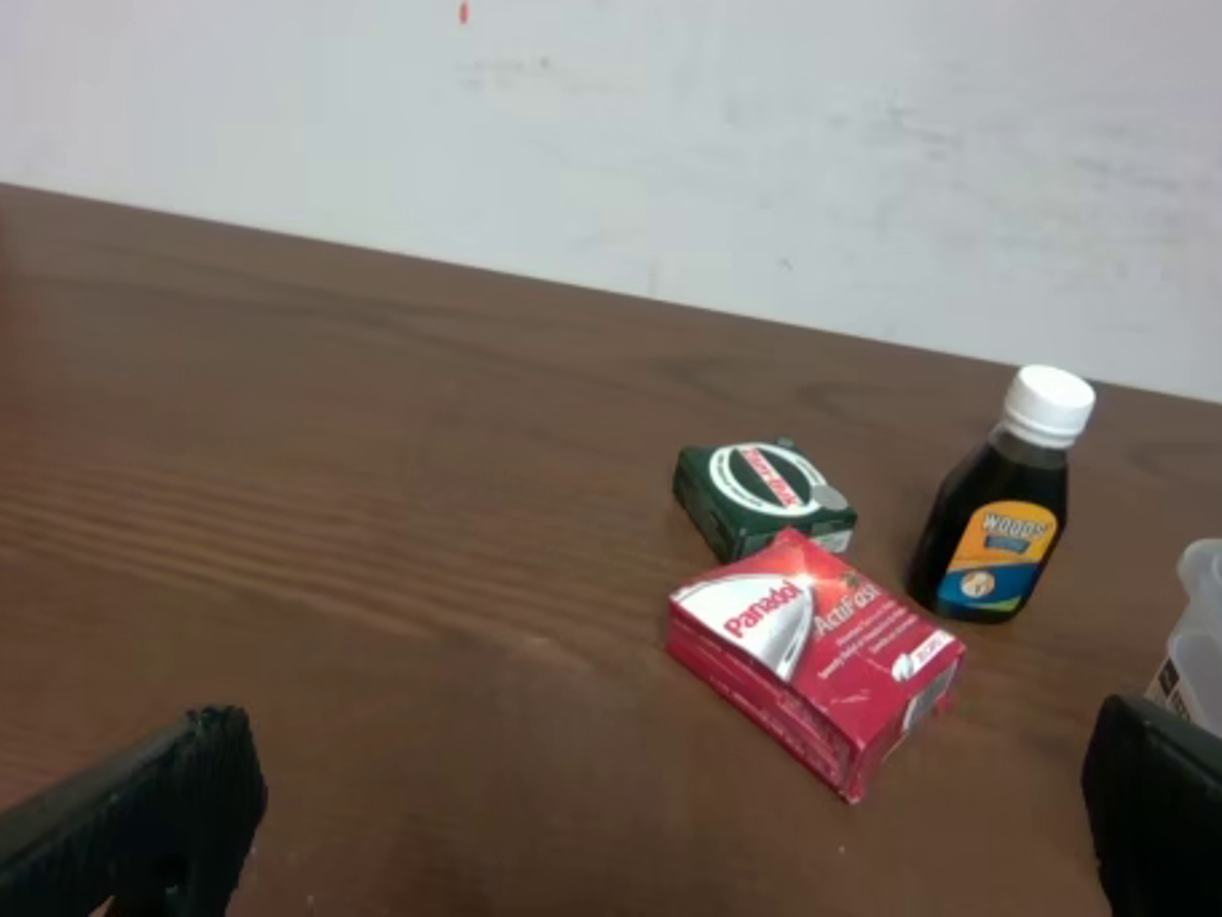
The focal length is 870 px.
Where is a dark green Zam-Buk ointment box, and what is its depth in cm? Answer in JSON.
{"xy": [749, 486], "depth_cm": 39.0}
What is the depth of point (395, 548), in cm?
36.2
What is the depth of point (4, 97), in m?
0.602
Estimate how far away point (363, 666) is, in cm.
30.8
